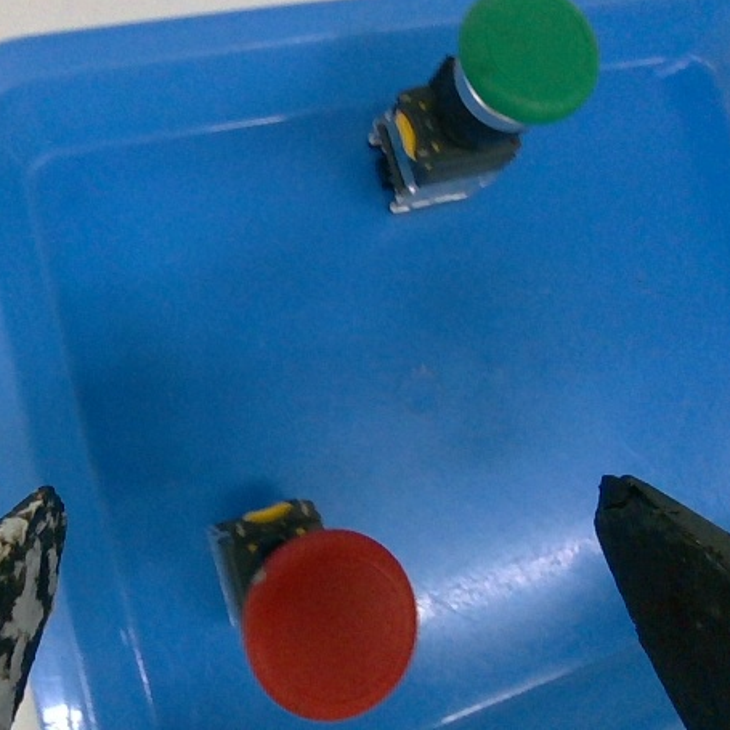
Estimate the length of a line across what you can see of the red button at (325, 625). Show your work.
Real size ≈ 3.8 cm
Edges: (243, 625), (419, 625)
Size in the image = 419 − 243 = 176 px
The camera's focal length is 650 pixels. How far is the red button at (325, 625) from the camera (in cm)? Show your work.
Depth = focal length × real size / size in the image = 650 × 3.8 / 176 = 14.0 cm
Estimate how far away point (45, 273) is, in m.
0.21
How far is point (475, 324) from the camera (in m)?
0.23
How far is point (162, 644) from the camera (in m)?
0.20
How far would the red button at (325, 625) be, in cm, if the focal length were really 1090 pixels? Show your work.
Depth = focal length × real size / size in the image = 1090 × 3.8 / 176 = 23.5 cm
